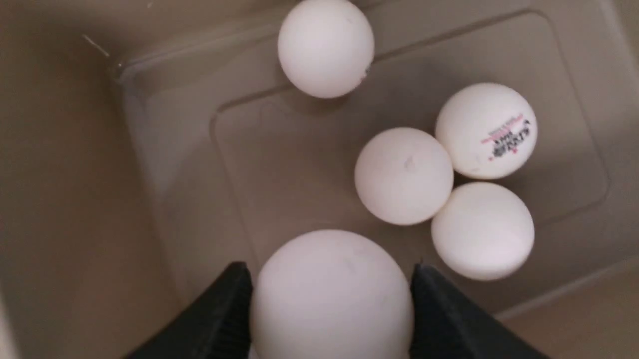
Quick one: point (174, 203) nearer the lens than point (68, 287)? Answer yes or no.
no
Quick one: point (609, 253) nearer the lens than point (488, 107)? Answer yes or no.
no
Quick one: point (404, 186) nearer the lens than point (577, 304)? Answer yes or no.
yes
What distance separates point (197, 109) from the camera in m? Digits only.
0.199
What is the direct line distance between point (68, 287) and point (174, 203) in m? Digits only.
0.069
